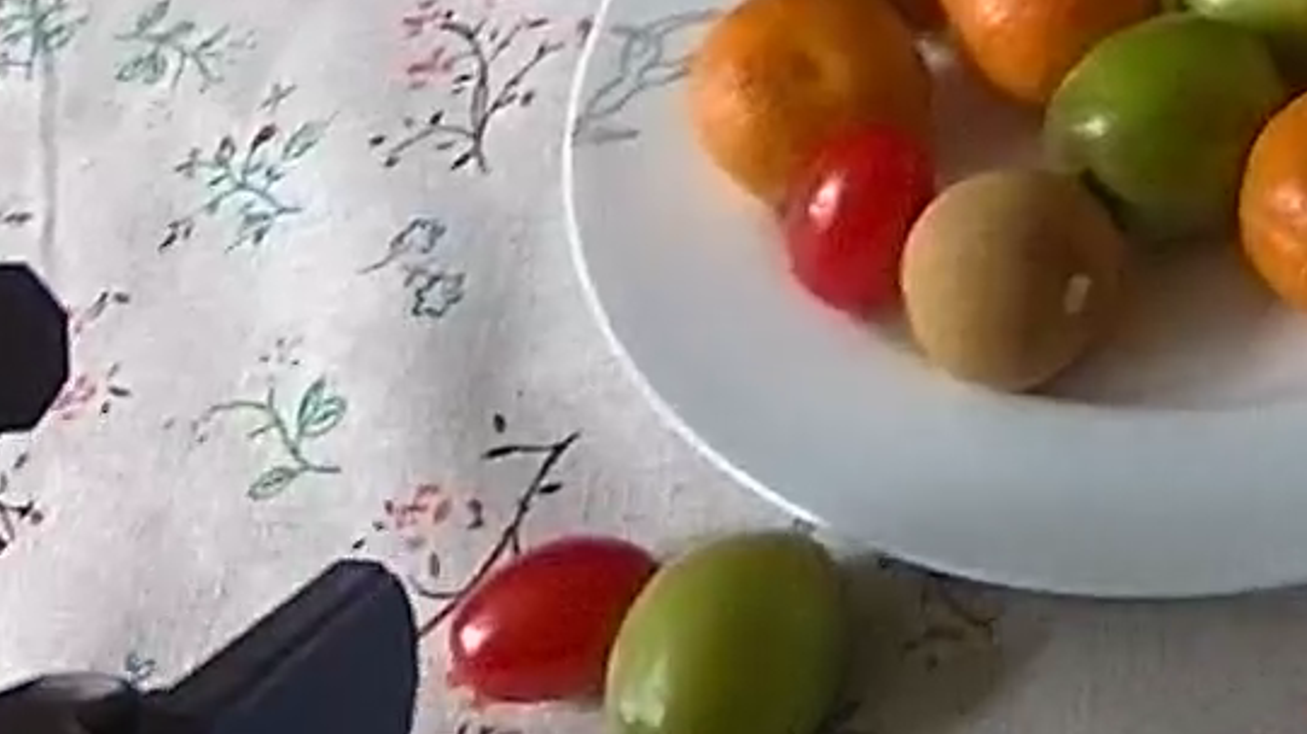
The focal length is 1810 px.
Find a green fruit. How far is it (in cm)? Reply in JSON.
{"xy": [733, 643], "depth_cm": 20.5}
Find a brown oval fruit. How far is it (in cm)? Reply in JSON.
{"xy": [1015, 261], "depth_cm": 22.8}
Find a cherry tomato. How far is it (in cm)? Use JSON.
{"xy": [868, 187], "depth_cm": 24.6}
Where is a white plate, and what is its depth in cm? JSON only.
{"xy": [1230, 447], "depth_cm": 22.0}
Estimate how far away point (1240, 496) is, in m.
0.213
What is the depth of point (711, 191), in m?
0.273
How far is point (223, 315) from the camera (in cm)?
30.7
